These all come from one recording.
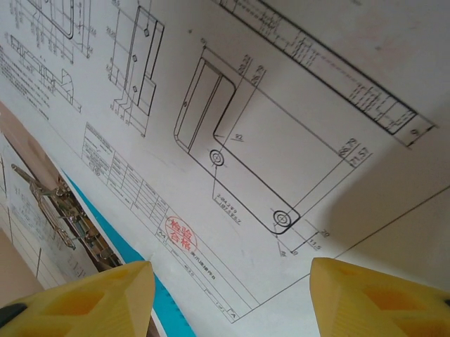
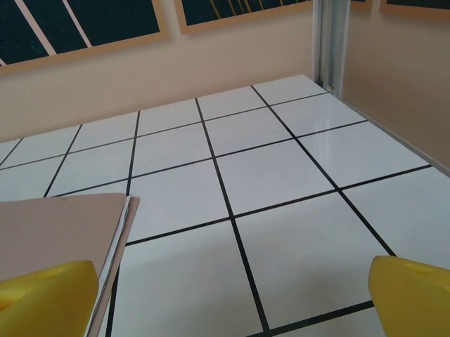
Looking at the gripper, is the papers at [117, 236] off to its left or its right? Left, judging by the image.
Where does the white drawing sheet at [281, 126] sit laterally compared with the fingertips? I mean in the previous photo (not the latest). 0.017 m to the right.
